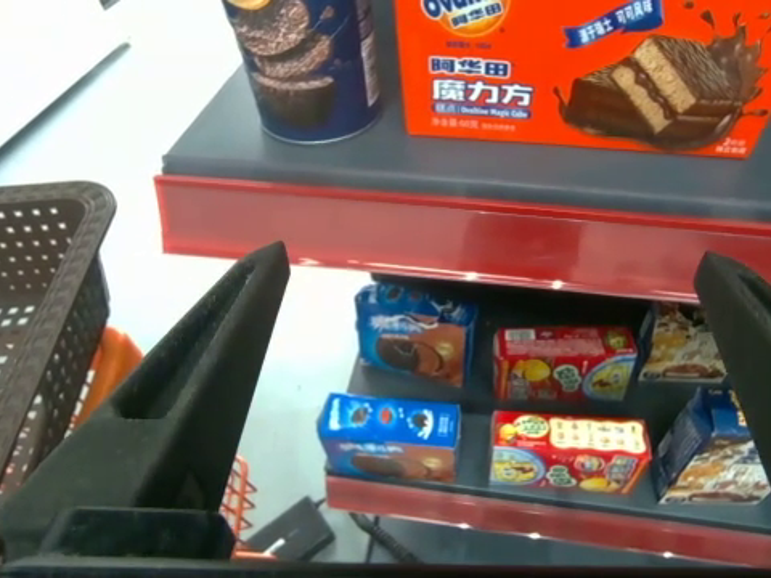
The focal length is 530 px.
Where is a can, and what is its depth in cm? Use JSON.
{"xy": [305, 39], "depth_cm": 22.9}
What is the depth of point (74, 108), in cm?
208.3
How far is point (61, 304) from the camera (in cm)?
27.4
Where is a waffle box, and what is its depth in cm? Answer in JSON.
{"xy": [630, 74], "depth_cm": 22.9}
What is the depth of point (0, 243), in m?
0.35
